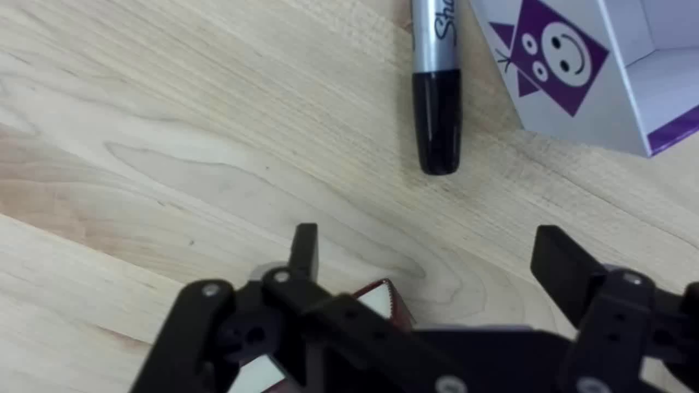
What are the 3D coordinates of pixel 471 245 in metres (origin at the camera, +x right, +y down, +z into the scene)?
(0.069, 0.028, 0.232)

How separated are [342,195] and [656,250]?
0.201 m

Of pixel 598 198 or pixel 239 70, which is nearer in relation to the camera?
pixel 239 70

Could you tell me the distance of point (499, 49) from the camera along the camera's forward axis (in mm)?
193

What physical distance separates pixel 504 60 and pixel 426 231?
0.096m

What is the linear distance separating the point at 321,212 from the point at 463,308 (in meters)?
0.107

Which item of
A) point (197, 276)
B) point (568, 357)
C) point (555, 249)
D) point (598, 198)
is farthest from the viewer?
point (598, 198)

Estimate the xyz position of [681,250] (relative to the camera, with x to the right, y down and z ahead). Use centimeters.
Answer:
(20.7, 3.4, 25.2)

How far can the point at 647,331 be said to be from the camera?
0.293ft

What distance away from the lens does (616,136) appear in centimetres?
14.7

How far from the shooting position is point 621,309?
9.6cm

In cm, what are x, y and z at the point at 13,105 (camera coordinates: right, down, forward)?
(-15.1, -4.1, 17.9)

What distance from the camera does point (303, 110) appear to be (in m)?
0.197

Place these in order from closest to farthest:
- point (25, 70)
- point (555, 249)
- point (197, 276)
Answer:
1. point (555, 249)
2. point (25, 70)
3. point (197, 276)

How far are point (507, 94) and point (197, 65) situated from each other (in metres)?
0.154

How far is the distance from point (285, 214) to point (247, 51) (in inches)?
3.23

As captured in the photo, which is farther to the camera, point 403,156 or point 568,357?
point 403,156

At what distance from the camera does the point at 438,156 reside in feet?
0.633

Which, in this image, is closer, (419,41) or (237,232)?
(419,41)

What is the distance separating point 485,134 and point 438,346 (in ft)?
0.492

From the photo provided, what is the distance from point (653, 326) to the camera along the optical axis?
11.1cm

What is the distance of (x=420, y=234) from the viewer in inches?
8.86

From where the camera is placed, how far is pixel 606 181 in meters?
0.231
